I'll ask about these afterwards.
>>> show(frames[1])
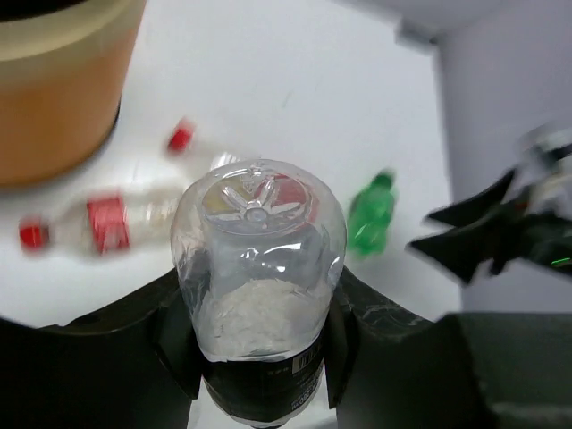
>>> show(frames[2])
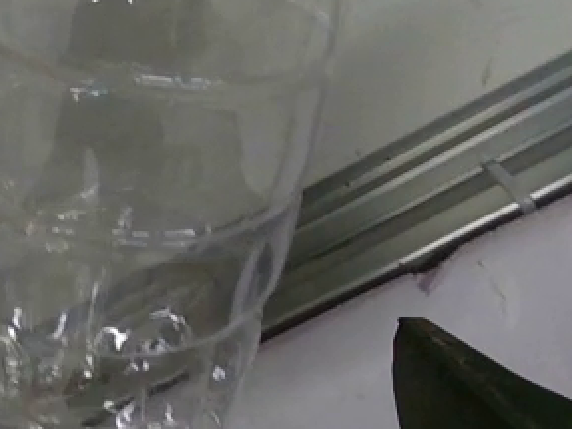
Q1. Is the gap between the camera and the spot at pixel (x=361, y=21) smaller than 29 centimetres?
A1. yes

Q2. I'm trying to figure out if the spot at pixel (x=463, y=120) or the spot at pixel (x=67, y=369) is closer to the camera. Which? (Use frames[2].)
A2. the spot at pixel (x=67, y=369)

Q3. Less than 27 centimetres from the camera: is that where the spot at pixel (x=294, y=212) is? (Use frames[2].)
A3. yes

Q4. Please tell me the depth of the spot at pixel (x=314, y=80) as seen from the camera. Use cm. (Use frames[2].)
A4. 17.8 centimetres

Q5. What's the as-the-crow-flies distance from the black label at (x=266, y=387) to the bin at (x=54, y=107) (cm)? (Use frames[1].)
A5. 20.8 centimetres

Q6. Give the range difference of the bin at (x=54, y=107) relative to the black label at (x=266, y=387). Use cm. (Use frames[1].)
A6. 11.0 centimetres

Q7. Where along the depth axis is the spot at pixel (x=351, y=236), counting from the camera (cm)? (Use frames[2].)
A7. 21.1 centimetres

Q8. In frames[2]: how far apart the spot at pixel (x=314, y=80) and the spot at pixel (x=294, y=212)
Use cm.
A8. 3.4 centimetres

